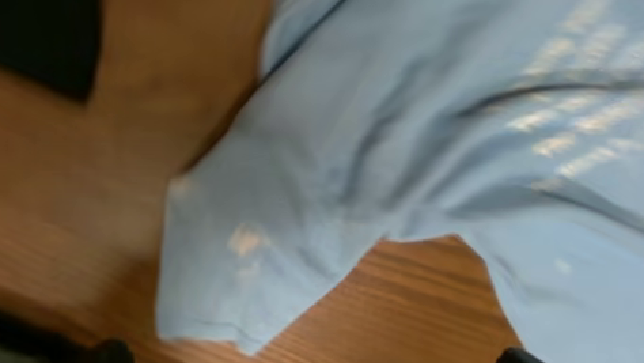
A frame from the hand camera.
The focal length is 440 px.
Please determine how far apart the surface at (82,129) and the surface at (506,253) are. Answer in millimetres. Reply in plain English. The surface at (506,253) lies at a distance from the surface at (82,129) of about 268 mm.
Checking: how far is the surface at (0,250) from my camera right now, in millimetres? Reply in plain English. The distance between the camera and the surface at (0,250) comes out to 275 mm.
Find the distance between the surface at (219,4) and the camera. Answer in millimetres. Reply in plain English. Along the camera's viewing axis, the surface at (219,4) is 228 mm out.
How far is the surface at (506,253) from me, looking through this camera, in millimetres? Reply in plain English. The surface at (506,253) has a depth from the camera of 284 mm.
